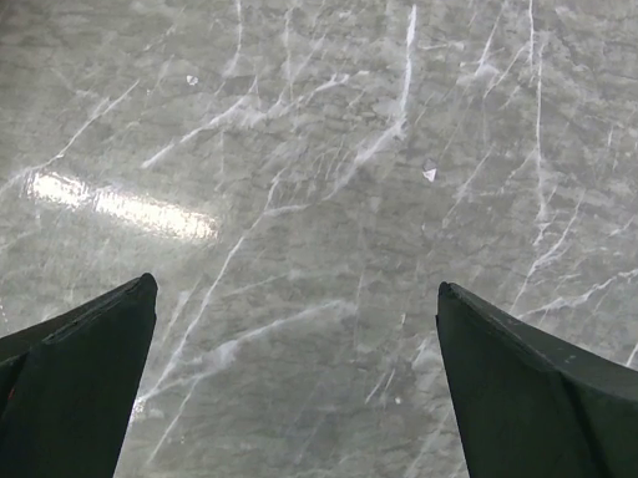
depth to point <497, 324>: 10.7 cm
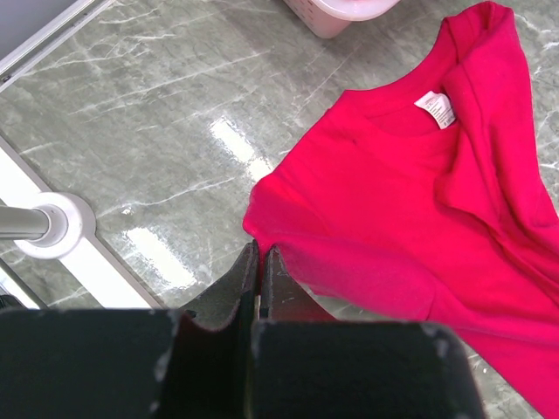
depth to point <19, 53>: 32.4 cm
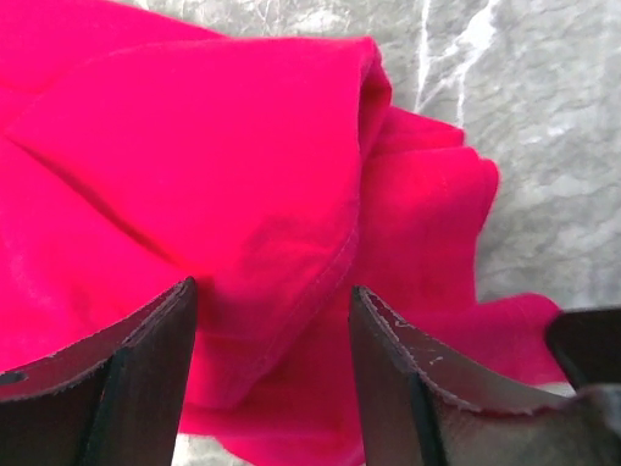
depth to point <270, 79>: 15.2 cm
